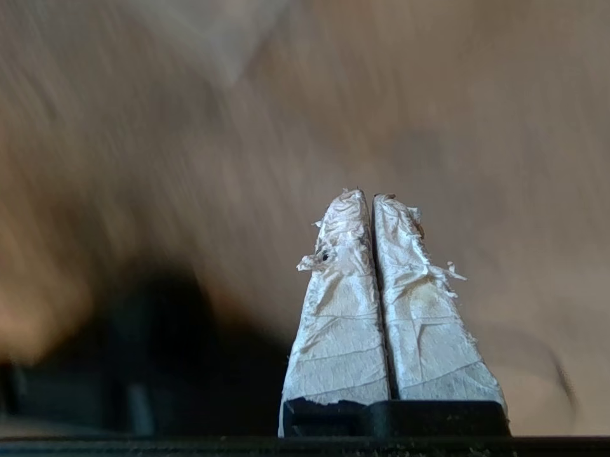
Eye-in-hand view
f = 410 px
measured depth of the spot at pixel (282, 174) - 44.1 centimetres.
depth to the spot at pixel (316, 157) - 41.8 centimetres.
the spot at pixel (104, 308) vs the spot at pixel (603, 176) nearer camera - The spot at pixel (603, 176).
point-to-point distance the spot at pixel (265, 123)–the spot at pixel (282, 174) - 5.7 centimetres.
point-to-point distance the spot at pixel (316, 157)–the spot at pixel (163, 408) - 29.5 centimetres.
